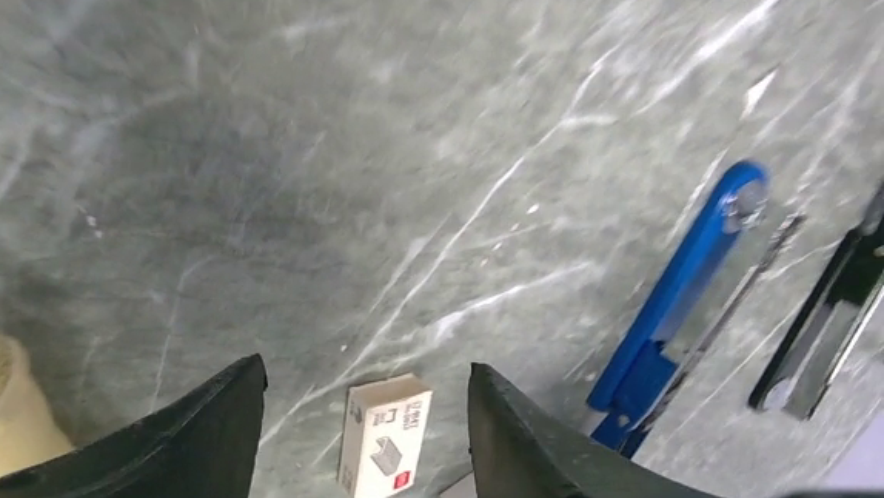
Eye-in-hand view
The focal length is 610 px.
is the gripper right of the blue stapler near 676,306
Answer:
no
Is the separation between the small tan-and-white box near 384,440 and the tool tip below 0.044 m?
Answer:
no
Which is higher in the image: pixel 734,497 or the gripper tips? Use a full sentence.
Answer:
The gripper tips are higher in the image.
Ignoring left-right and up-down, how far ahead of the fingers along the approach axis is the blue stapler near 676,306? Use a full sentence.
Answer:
The along-axis distance from the fingertips to the blue stapler near 676,306 works out to 12.1 cm.
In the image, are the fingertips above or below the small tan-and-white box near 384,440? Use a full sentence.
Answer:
In the image, the fingertips are above the small tan-and-white box near 384,440.
